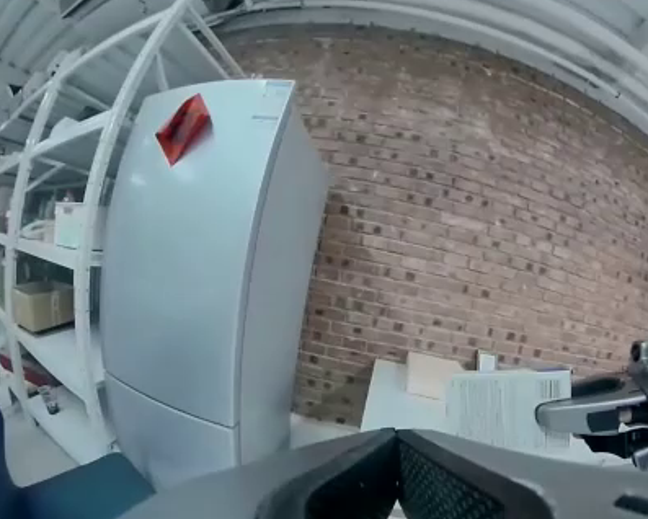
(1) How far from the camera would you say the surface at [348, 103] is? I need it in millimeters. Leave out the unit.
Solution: 1153
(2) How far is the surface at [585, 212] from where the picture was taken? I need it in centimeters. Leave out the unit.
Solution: 83.0
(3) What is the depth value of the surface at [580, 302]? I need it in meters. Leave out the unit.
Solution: 0.799
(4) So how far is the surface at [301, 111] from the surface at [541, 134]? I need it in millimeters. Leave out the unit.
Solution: 1208
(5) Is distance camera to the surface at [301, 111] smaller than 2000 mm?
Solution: yes
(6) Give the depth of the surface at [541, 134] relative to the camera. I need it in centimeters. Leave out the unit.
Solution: 92.1
